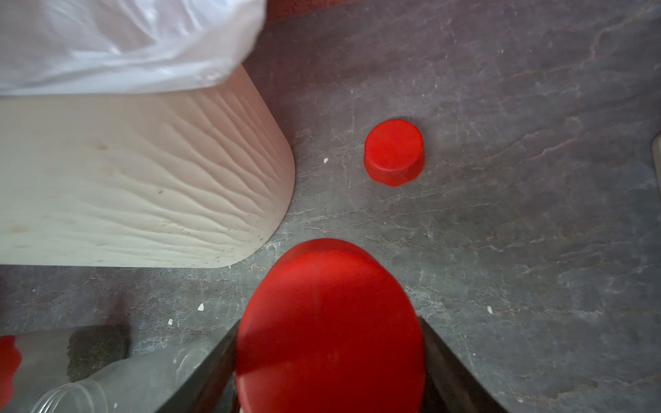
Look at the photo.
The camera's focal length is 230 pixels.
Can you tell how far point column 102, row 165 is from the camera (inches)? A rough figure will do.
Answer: 5 in
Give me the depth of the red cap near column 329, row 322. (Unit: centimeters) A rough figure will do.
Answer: 8 cm
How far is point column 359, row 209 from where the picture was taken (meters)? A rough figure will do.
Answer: 0.28 m
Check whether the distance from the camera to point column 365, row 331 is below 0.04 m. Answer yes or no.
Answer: no
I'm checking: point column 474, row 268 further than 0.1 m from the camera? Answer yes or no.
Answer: yes
